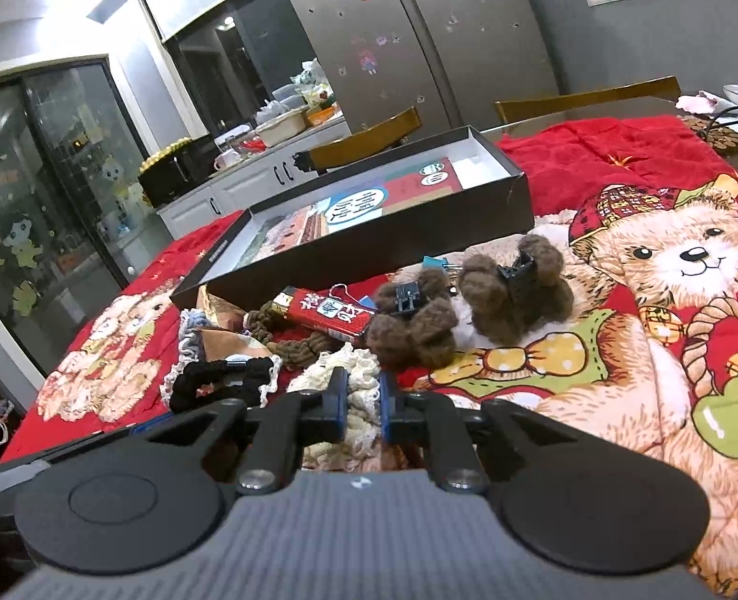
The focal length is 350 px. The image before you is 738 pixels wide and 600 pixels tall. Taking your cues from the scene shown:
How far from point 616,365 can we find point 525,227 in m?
0.132

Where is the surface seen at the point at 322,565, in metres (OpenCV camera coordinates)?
(-0.006, 0.036, 0.038)

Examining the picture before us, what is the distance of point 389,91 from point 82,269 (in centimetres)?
177.3

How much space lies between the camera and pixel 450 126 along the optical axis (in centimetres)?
128.6

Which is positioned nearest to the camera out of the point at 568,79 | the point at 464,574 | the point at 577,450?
the point at 464,574

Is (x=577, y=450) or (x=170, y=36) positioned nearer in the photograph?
(x=577, y=450)

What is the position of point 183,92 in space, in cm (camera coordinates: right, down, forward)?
(-126.4, -141.1, 187.5)

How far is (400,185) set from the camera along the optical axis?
38.8 centimetres

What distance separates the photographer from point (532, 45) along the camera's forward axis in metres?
1.049

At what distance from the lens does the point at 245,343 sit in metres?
0.213

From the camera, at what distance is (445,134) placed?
1.283 feet

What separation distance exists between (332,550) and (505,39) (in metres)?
1.569

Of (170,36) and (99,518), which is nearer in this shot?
(99,518)

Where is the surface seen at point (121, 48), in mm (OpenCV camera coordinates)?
(-1774, -1792, 1581)

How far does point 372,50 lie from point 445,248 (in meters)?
1.279

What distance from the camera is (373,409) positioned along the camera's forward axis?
129 millimetres

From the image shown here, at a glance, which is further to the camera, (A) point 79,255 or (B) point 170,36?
(B) point 170,36

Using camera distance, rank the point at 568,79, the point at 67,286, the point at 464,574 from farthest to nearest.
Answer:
1. the point at 67,286
2. the point at 568,79
3. the point at 464,574

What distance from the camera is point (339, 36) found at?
3.604 feet

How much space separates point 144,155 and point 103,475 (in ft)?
8.917

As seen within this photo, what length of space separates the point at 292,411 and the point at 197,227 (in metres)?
2.229

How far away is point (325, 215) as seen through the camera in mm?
404

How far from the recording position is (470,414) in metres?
0.085
